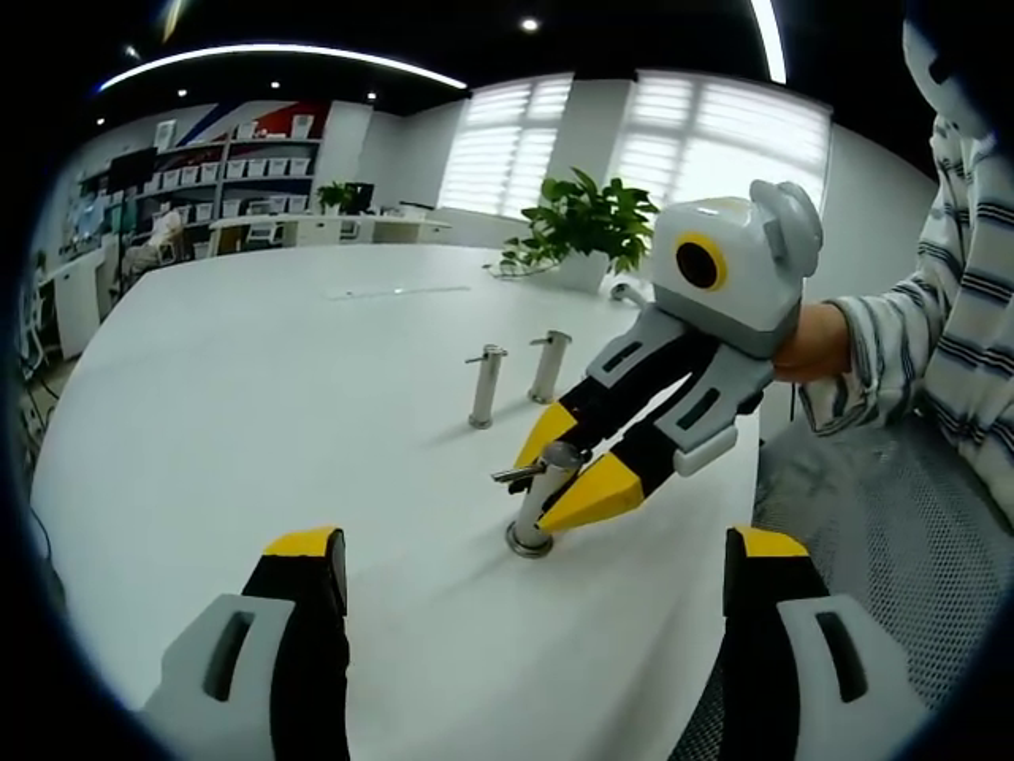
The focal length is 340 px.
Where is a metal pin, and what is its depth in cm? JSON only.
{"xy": [555, 344], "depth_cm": 28.8}
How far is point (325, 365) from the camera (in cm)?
27.6
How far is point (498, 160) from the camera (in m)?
3.17
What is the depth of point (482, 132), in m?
3.22
